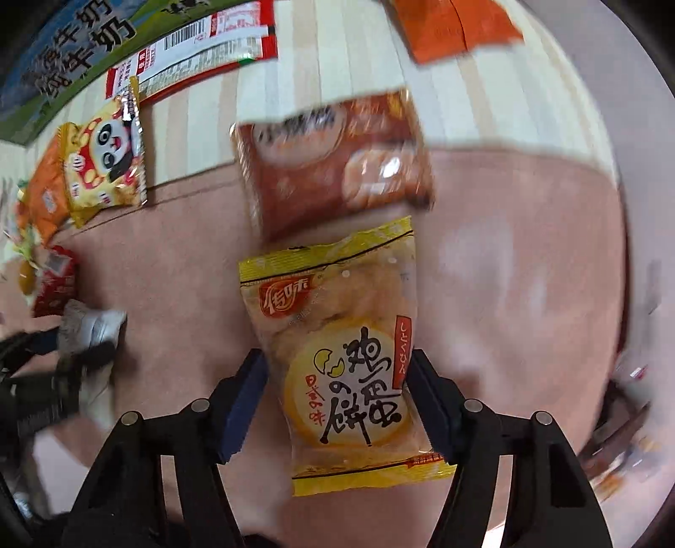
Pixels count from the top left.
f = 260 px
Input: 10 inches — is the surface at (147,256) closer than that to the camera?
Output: Yes
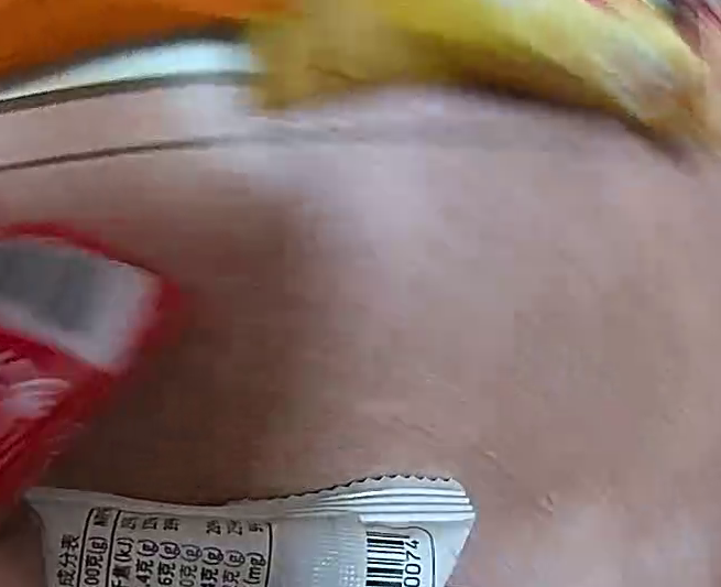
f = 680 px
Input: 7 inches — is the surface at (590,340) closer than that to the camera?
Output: Yes
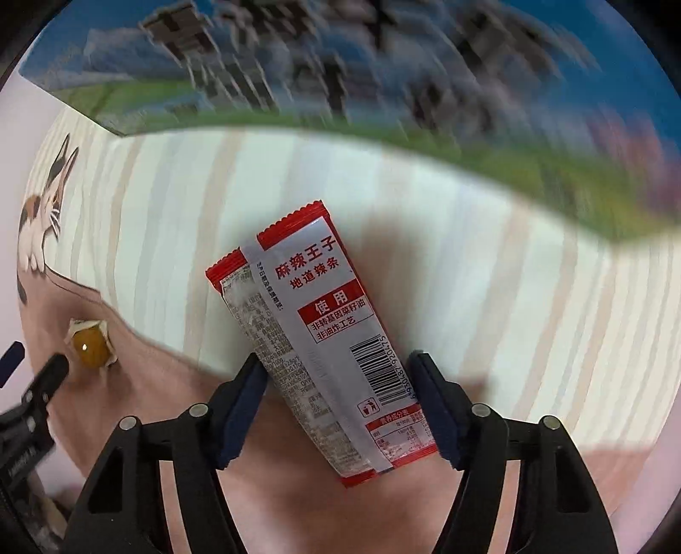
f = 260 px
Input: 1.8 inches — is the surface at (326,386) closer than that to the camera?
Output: No
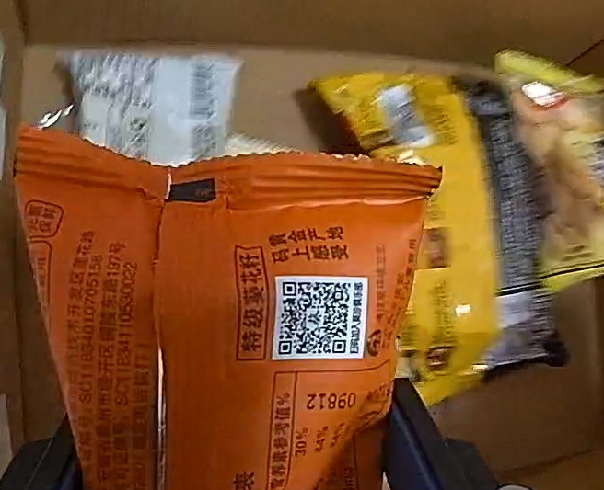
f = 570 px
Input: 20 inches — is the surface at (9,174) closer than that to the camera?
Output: Yes
